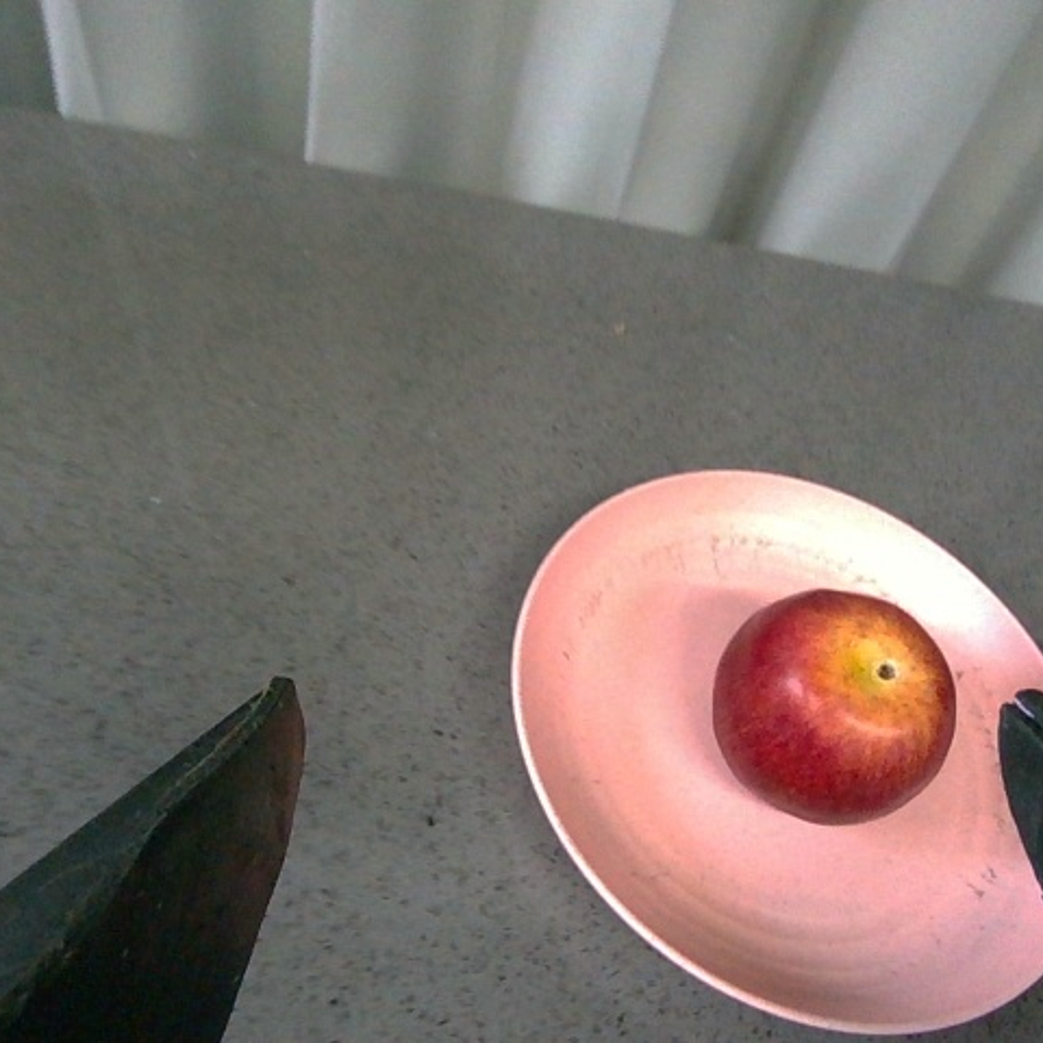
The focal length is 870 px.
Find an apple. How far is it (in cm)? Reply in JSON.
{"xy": [833, 683], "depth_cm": 27.7}
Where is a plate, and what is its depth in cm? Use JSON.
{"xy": [905, 922], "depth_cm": 29.7}
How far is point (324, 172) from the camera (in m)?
0.562
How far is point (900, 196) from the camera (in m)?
0.560
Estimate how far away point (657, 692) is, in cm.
34.1
